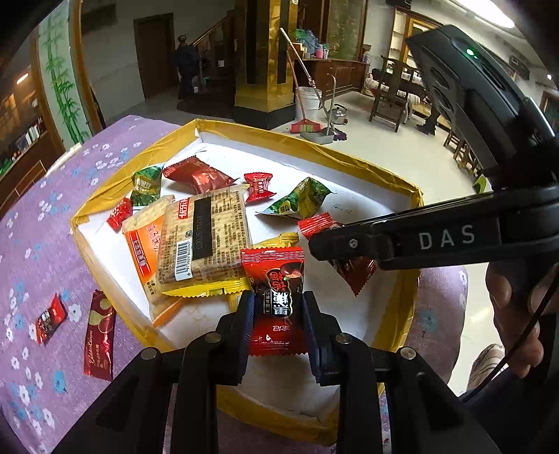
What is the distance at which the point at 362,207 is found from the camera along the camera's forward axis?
215mm

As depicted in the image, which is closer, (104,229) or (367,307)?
(367,307)

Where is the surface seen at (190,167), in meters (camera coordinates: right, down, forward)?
(-0.093, -0.080, 0.212)

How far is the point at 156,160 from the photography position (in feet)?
0.819

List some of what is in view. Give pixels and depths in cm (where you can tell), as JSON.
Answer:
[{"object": "orange pack", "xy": [143, 241], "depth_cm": 17.0}, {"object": "small red sweet", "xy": [51, 318]}, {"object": "yellow-edged tray", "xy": [416, 196], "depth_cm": 17.4}, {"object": "purple bench cloth", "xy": [28, 244]}, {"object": "cracker pack", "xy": [206, 238], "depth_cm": 14.4}, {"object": "red candy", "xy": [276, 297], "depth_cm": 11.6}]

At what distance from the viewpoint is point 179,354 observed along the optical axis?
69mm

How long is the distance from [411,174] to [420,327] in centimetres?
199.9

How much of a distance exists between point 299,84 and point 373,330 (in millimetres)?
2394

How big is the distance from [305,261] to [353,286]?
2.10 inches

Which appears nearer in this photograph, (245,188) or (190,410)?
(190,410)

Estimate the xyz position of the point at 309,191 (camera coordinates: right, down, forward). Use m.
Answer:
(0.031, -0.045, 0.192)

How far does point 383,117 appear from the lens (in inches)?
96.11

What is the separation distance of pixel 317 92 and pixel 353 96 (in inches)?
90.92

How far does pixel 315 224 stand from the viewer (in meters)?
0.153

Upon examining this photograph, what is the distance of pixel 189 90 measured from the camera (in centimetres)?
243.8

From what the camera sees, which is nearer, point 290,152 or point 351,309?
point 351,309

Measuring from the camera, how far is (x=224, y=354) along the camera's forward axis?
7.2 cm

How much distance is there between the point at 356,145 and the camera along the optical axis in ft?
6.105
